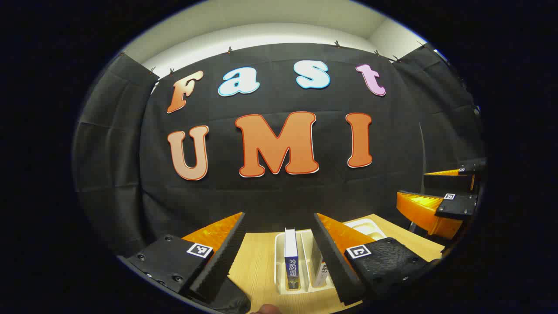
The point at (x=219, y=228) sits 0.10 metres from the camera.
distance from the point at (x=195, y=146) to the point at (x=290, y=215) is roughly 0.65 metres
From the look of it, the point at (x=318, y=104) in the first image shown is 0.61 metres from the camera.
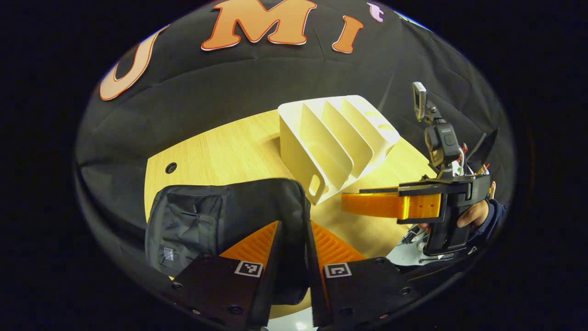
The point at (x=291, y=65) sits 0.45 metres from the camera.
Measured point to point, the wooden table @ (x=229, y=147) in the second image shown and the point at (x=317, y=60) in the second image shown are 0.57 metres apart.
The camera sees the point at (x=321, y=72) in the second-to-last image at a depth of 0.59 metres.
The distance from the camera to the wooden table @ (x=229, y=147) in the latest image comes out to 0.50 metres.
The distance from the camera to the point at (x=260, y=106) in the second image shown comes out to 0.59 metres.
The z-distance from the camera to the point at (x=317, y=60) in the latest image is 0.47 metres.
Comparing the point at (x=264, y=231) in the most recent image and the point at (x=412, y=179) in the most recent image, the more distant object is the point at (x=412, y=179) in the most recent image.
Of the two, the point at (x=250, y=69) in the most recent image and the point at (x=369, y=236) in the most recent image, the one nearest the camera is the point at (x=369, y=236) in the most recent image.
